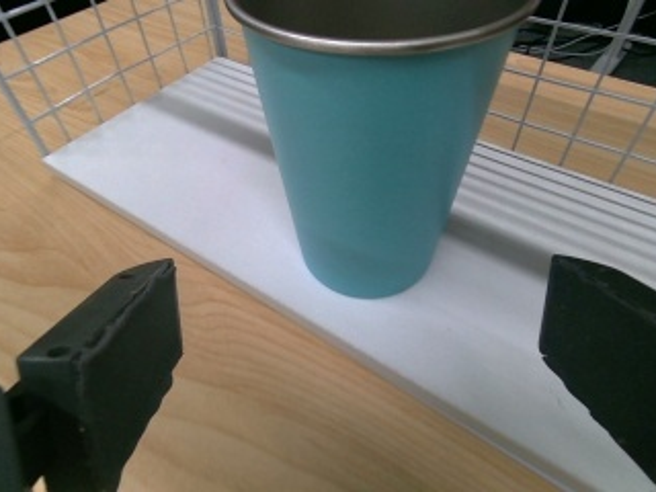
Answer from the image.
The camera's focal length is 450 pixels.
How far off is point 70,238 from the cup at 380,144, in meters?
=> From the cup at 380,144 to point 70,238 it is 0.196 metres.
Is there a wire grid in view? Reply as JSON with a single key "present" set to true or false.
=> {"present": true}
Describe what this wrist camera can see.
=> A teal cup with a shiny metal rim stands on a white board, which lies on a light wood-grain surface. A wire grid runs along the back of the board. Two dark gripper fingers show at the left and right edges of the view.
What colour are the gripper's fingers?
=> Black or very dark grey
